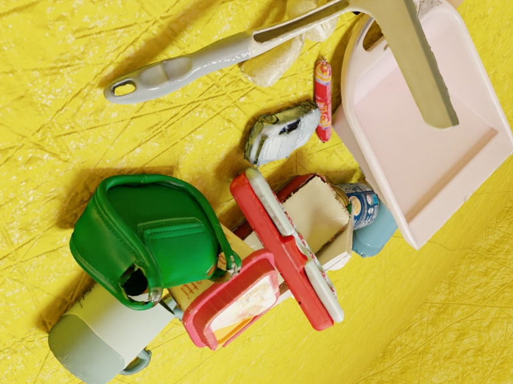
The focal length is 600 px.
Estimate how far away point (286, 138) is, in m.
0.665
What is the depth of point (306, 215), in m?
0.728
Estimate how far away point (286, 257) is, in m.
0.667
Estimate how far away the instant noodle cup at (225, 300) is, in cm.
65.5
